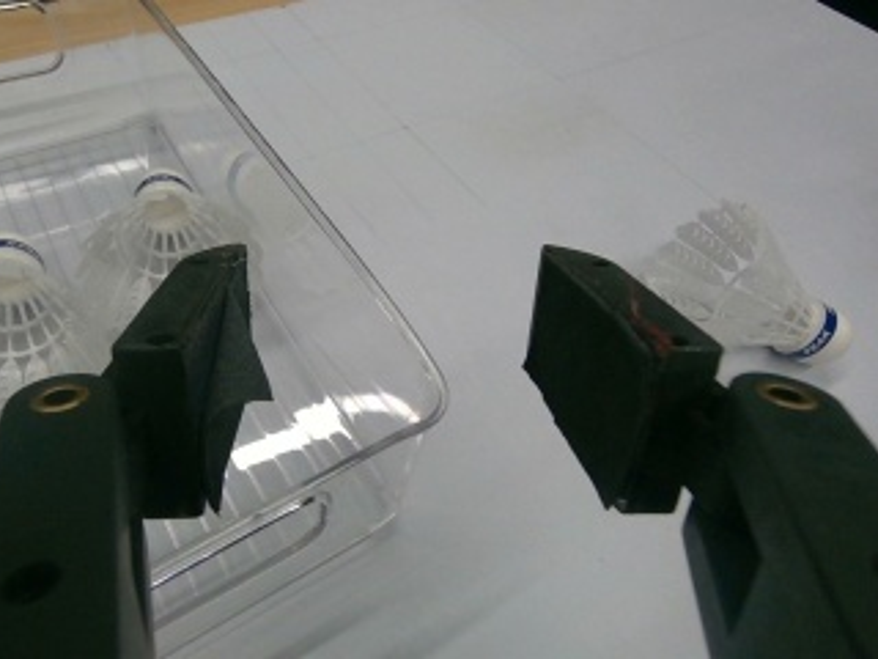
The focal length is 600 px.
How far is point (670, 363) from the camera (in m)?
0.077
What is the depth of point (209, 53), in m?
0.362
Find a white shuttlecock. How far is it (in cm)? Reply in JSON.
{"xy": [750, 284], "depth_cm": 22.9}
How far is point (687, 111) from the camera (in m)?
0.369
